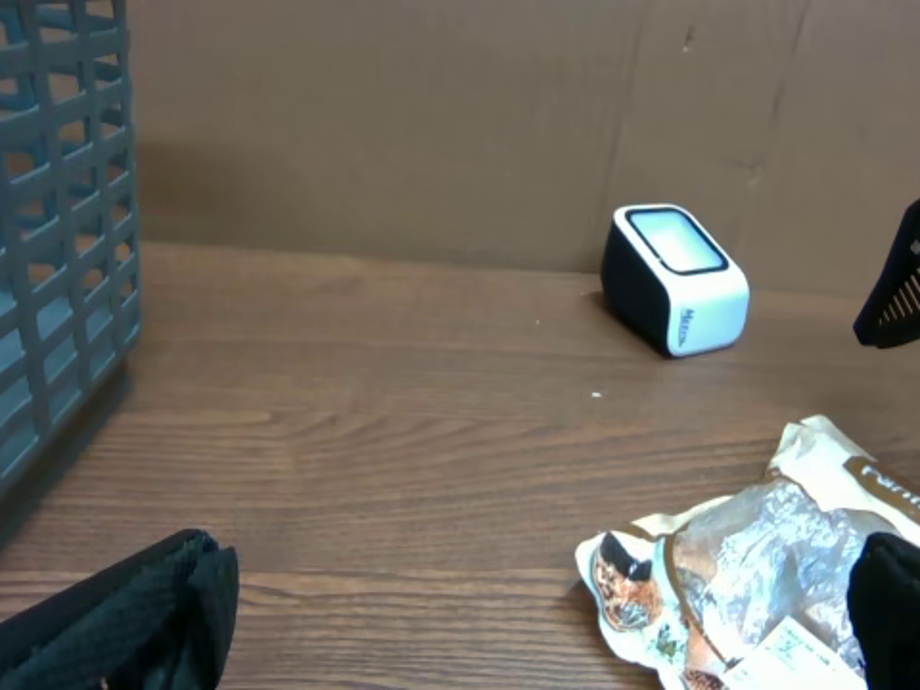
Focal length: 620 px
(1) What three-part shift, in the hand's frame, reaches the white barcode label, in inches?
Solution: right: 4.3 inches, down: 5.9 inches and forward: 3.8 inches
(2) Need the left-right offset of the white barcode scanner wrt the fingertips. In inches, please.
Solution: right: 4.8 inches
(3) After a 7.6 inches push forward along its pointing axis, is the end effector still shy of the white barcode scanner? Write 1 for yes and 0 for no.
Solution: 1
